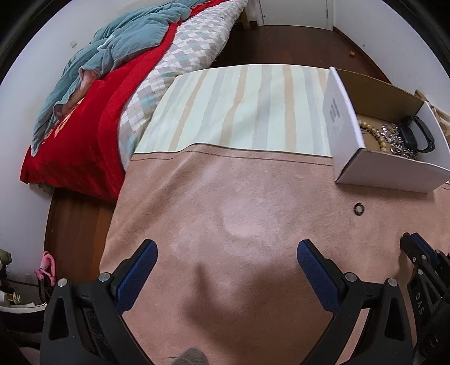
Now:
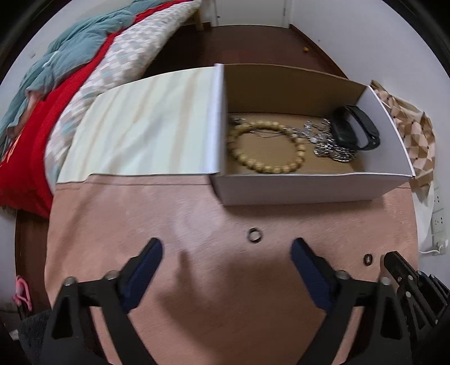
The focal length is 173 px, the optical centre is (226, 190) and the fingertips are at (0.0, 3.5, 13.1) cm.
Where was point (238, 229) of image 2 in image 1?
[347, 203]
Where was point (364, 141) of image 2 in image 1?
[424, 145]
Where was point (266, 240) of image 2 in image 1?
[366, 213]
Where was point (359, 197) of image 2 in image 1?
[421, 188]
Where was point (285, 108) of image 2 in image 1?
[369, 111]
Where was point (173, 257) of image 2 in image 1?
[295, 225]
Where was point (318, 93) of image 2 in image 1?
[393, 103]
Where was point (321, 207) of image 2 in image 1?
[397, 193]
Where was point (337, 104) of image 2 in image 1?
[404, 113]
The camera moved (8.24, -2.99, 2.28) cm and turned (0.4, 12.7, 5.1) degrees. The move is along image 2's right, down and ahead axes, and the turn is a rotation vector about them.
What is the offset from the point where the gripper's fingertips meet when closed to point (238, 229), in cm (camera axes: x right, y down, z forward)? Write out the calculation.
In image 1: (347, 203)
Lens distortion: too large to triangulate
Estimated depth ≈ 15.1 cm
Right of the camera = (x - centre x) * depth / focal length = (238 - 226) * 15.1 / 173 = 1.0 cm
Down from the camera = (y - centre y) * depth / focal length = (229 - 190) * 15.1 / 173 = 3.4 cm
From the fingertips = (right, down, depth) - fingertips = (1.0, 3.4, 15.1) - (0.0, 3.5, 13.1) = (1.0, -0.1, 2.0) cm
Between the fingers? no
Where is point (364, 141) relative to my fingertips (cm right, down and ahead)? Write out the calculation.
In image 1: (424, 145)
Lens distortion: too large to triangulate
Estimated depth ≈ 15.3 cm
Right of the camera ≈ 16.8 cm
Down from the camera ≈ -6.0 cm
From the fingertips = (right, down, depth) - fingertips = (16.8, -6.0, 15.3) - (0.0, 3.5, 13.1) = (16.8, -9.5, 2.2) cm
Between the fingers? no
